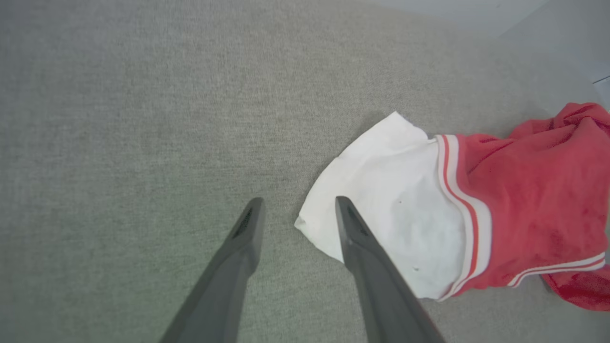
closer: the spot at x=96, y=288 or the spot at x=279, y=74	the spot at x=96, y=288
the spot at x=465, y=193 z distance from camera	17.5 cm
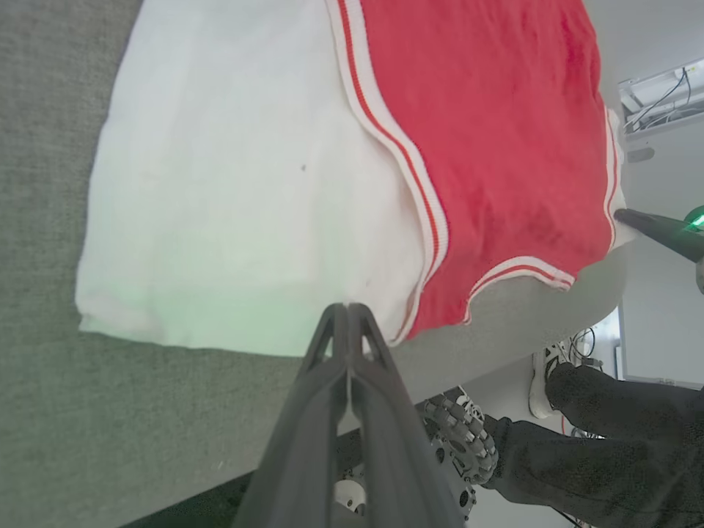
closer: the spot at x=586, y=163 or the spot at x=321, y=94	the spot at x=321, y=94
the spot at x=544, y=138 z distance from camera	25.5 cm
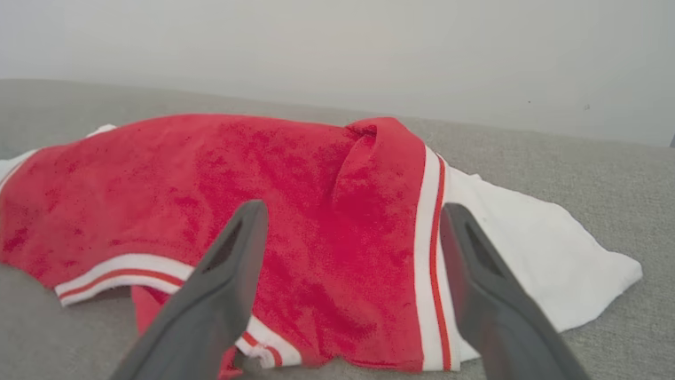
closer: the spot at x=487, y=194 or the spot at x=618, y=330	the spot at x=618, y=330
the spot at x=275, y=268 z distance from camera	23.0 cm
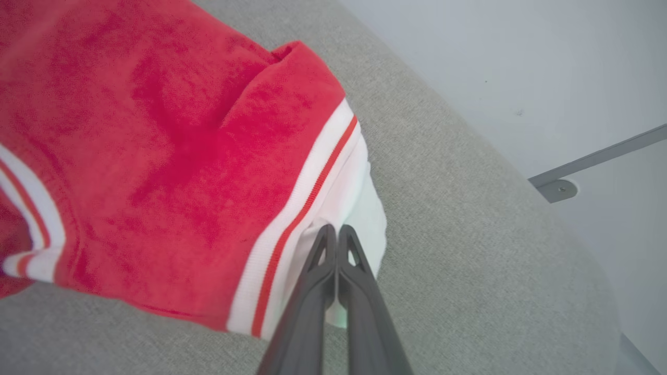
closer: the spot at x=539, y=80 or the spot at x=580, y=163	the spot at x=539, y=80
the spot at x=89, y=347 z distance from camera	13.0 cm
